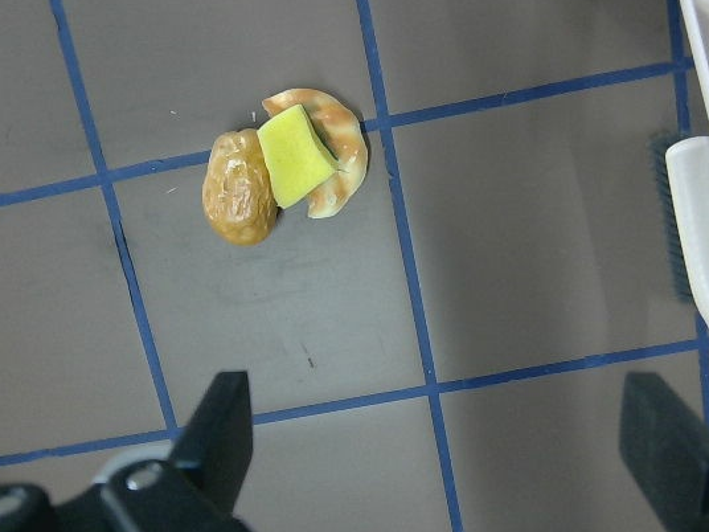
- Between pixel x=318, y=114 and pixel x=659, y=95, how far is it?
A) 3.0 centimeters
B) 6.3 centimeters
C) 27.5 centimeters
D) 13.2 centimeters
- C
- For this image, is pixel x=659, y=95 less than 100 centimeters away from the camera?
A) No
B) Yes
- B
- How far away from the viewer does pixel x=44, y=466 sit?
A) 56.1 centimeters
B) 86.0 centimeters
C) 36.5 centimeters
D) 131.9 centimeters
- A
